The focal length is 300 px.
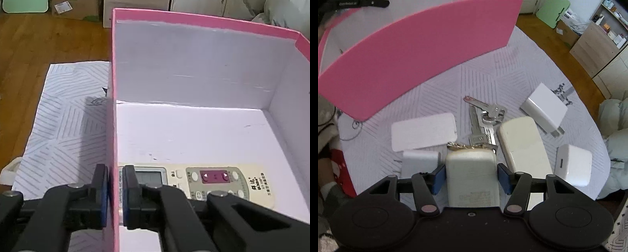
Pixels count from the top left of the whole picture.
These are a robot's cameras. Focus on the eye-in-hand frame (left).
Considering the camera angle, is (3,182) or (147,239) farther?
(3,182)

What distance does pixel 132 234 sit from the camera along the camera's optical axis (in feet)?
0.735

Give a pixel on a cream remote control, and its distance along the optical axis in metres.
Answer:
(214,180), 0.254 metres

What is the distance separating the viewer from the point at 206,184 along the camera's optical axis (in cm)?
24.9

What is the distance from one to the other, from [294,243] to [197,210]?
0.036m

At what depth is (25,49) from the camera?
1.735 meters

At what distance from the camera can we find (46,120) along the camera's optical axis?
0.294 m

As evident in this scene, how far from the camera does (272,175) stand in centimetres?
29.1

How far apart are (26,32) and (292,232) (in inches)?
84.22

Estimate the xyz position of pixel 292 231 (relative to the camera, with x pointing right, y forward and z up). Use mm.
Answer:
(37, 70, -28)

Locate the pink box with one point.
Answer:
[114, 111]

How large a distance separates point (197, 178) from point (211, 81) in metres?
0.121

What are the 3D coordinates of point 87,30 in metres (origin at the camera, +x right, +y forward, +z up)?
(-0.460, 1.976, 0.661)

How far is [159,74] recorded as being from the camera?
0.313m

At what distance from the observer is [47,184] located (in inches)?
9.45

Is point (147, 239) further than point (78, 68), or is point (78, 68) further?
point (78, 68)

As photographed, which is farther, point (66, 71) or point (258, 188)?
point (66, 71)

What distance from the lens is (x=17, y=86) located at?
1.456 meters

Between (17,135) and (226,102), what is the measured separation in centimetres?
110.9
